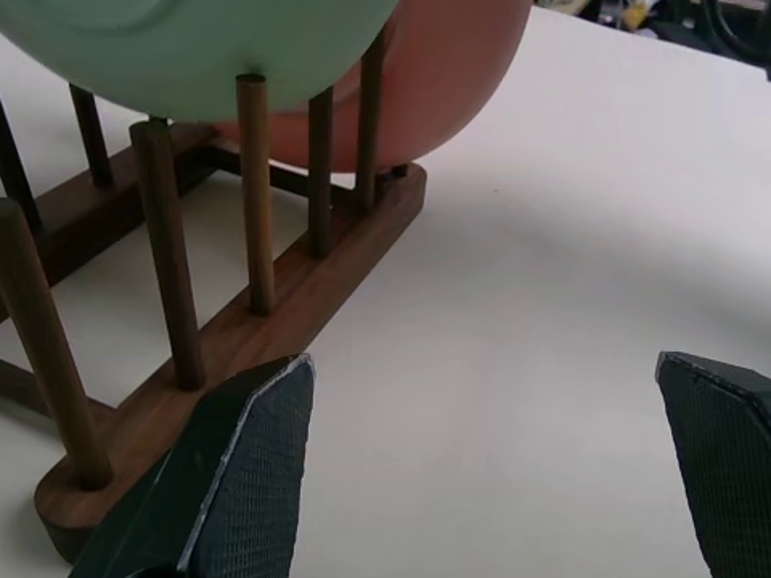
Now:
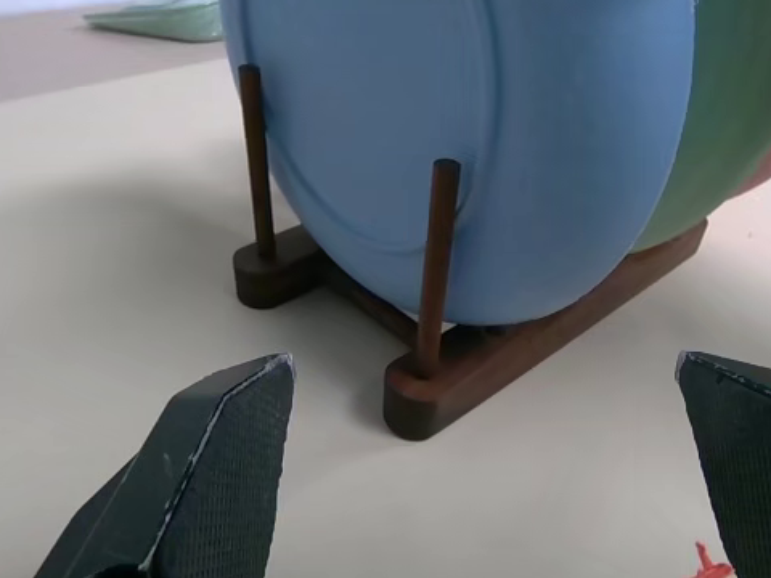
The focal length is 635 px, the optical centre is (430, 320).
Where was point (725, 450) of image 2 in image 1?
on the gripper
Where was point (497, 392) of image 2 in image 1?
hidden
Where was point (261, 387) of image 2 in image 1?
on the gripper
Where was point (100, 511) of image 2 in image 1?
on the gripper
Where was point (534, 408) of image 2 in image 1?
hidden
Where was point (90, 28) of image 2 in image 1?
out of view
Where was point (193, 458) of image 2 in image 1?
on the gripper
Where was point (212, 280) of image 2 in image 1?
out of view
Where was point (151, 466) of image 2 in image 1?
on the gripper
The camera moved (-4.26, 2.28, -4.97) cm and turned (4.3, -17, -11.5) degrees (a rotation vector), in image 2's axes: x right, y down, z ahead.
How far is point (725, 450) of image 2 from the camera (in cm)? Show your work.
In image 1: it moves with the camera, so can't triangulate
Depth by eye ≈ 8.8 cm
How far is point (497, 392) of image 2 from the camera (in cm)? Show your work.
In image 1: hidden, so can't triangulate
Depth by eye ≈ 23.9 cm
